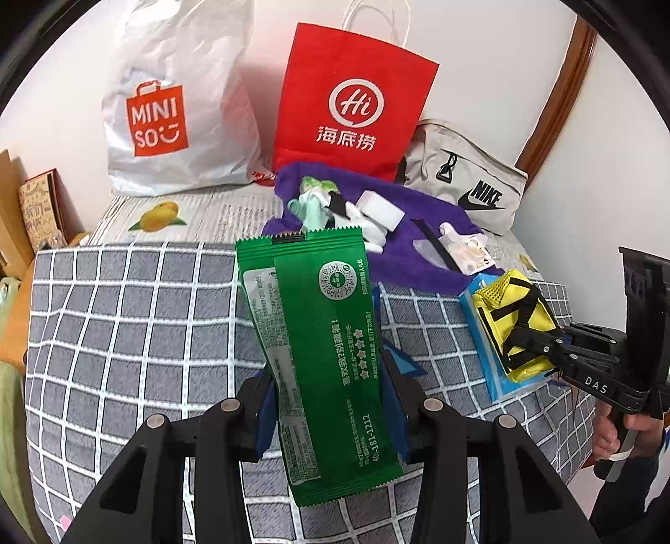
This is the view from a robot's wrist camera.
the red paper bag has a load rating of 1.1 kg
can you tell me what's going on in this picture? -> a black gripper holds a green packet over a grey checked cloth, while a hand at the right works another gripper near a blue and yellow pack, with shopping bags against the wall behind.
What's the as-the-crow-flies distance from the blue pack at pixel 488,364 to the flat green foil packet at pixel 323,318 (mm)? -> roughly 263 mm
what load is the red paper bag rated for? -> the red paper bag is rated for 1.1 kg.
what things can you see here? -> there's a green packet, a checked cloth, a red paper bag, a white plastic bag, a nike bag, a purple cloth, a blue and yellow pack and some black grippers.
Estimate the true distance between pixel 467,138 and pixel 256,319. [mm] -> roughly 526 mm
